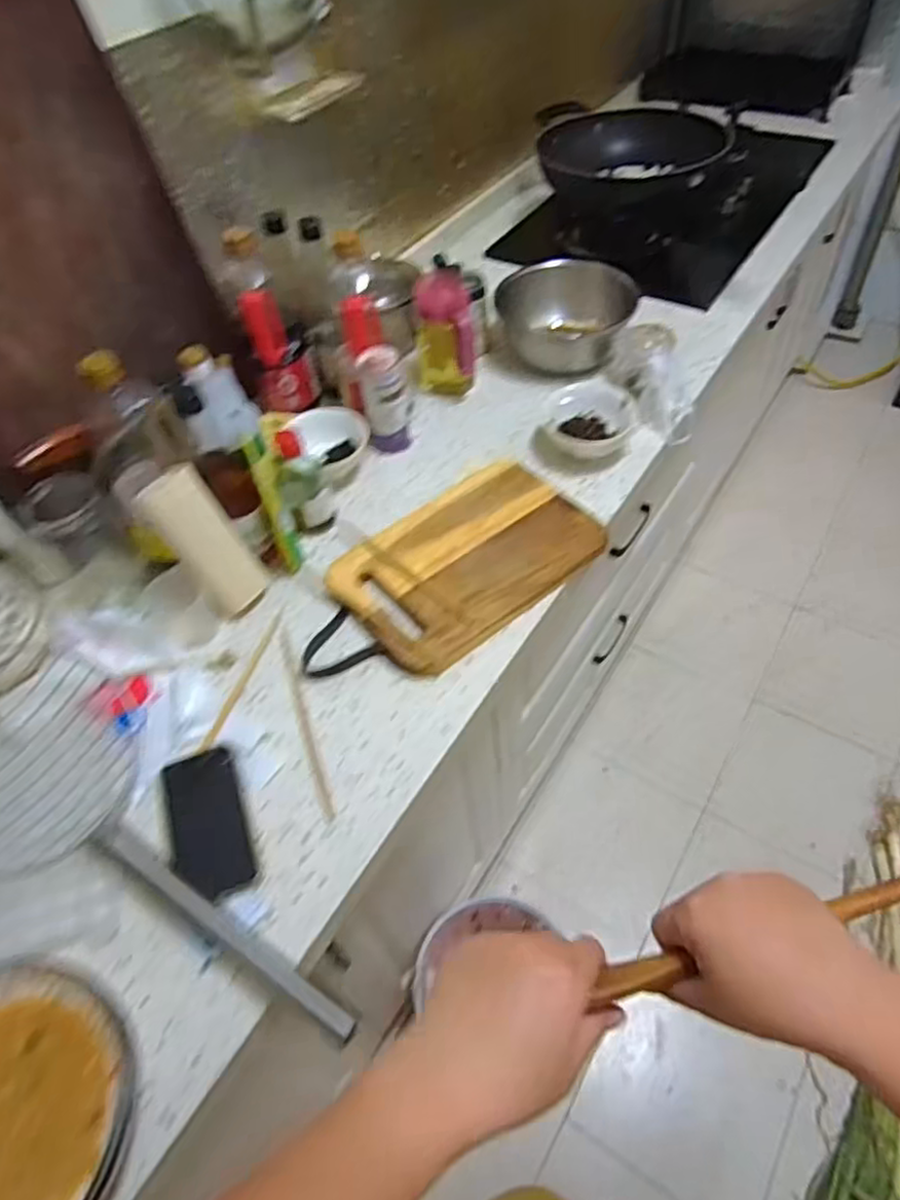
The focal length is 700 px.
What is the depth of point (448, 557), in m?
0.799
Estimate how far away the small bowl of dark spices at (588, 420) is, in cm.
94.0
